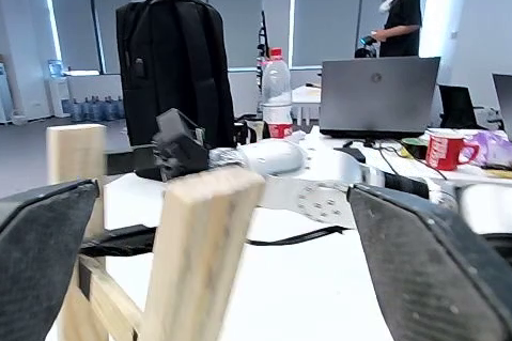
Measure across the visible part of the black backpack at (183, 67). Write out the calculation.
Real size ≈ 25.6 cm
Edges: (120, 75), (226, 63)
Size in pixels = √((226 − 120)² + (75 − 63)²) = 107 px
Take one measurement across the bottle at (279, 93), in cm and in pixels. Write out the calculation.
Real size ≈ 7.9 cm
Edges: (261, 94), (290, 93)
Size in pixels = √((290 − 261)² + (94 − 93)²) = 29 px
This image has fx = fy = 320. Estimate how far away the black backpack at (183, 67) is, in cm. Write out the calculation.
Distance = focal length × real size ÷ size in pixels = 320 × 25.6 ÷ 107 = 76.6 cm
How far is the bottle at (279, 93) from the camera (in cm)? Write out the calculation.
Distance = focal length × real size ÷ size in pixels = 320 × 7.9 ÷ 29 = 87.2 cm
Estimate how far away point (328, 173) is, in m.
0.273
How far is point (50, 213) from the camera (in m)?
0.075
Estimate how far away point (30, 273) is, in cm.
6.7
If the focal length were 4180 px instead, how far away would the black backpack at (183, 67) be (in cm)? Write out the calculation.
Distance = focal length × real size ÷ size in pixels = 4180 × 25.6 ÷ 107 = 1000.1 cm
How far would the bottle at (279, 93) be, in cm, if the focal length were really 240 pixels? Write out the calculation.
Distance = focal length × real size ÷ size in pixels = 240 × 7.9 ÷ 29 = 65.4 cm
